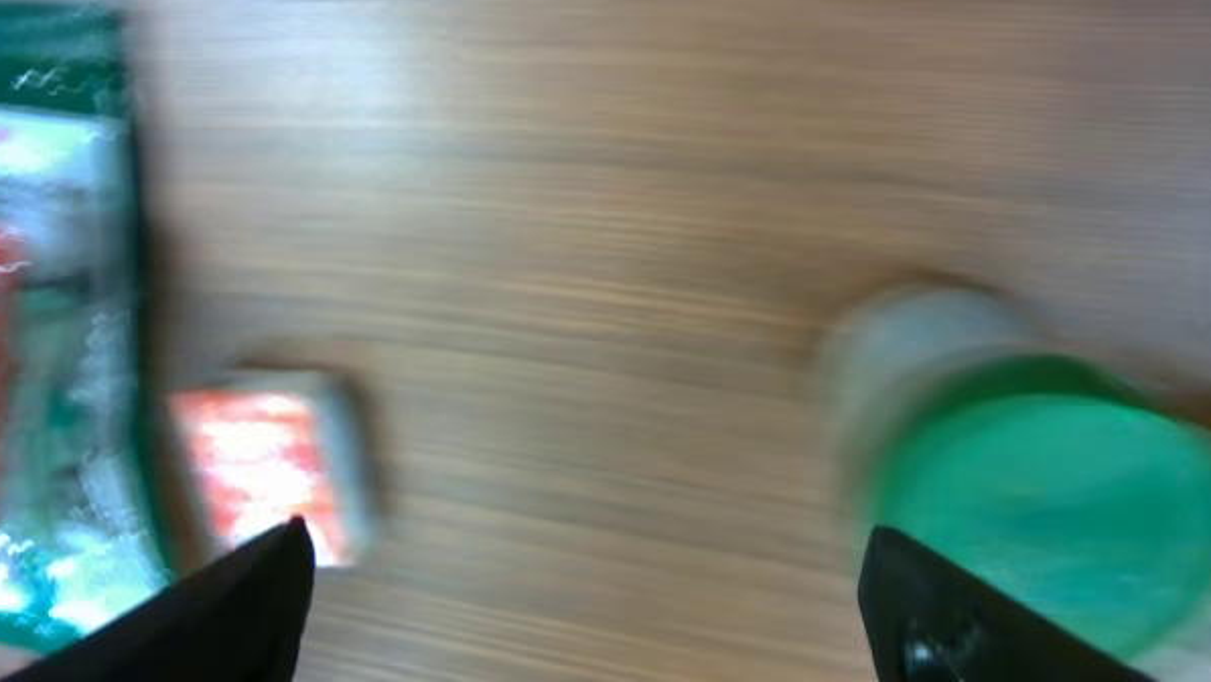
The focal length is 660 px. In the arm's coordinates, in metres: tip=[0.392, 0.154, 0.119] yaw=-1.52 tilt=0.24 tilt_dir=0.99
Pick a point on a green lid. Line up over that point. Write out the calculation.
Green lid: pixel (1063, 490)
Going straight down, the gripper lands at: (663, 311)
Error right in the picture ≈ 0.082 m
Error up in the picture ≈ -0.005 m
Picture right, in the arm's axes = (cos(yaw), sin(yaw)) = (cos(-1.52), sin(-1.52)) = (0.051, -0.999)
Picture up, in the arm's axes = (-sin(yaw), cos(yaw)) = (0.999, 0.051)
Move = error right * picture right + error up * picture up = 0.082 * (0.051, -0.999) + (-0.005) * (0.999, 0.051) = (-0.001, -0.082) m
New position = tip + move = (0.392, 0.154) + (-0.001, -0.082) = (0.391, 0.072) m
Length of the move = sqrt((-0.001)^2 + (-0.082)^2) = 0.082 m
Lined up to begin with (within 0.02 m)? 0.082 >= 0.02, so no
